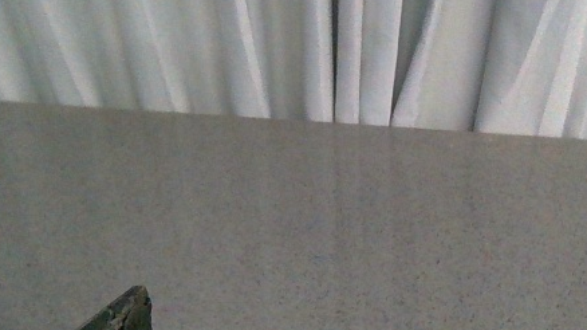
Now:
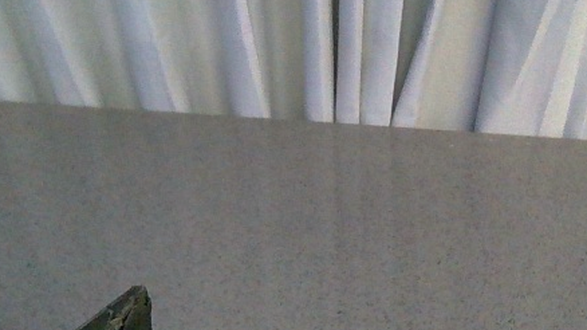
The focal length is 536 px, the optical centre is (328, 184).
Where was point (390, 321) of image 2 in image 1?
[389, 320]
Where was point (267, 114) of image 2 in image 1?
[266, 114]
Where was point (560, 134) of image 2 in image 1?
[560, 134]
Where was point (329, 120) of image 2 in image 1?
[328, 119]
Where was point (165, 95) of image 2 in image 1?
[165, 95]
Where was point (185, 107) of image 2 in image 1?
[185, 108]
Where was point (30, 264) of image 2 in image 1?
[29, 264]
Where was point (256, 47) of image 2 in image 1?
[256, 47]
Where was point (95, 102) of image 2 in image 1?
[95, 102]
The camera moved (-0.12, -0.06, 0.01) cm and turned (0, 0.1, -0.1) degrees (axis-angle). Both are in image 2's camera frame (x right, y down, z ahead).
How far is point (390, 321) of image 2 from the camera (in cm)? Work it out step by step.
Same point in image 1: (389, 320)
Lens distortion: small
With the camera's turn undone = (389, 320) rotated by (0, -0.1, 0.1) degrees = (388, 320)
Disparity in x = 388 - 390 = -2 px, too small to triangulate
Depth by eye ~ 40.5 cm
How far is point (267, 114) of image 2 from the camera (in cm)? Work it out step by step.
Same point in image 1: (266, 114)
Lens distortion: small
With the camera's turn undone = (266, 114) rotated by (0, -0.1, 0.1) degrees = (265, 114)
Disparity in x = 265 - 267 = -2 px, too small to triangulate
Depth by eye ~ 72.7 cm
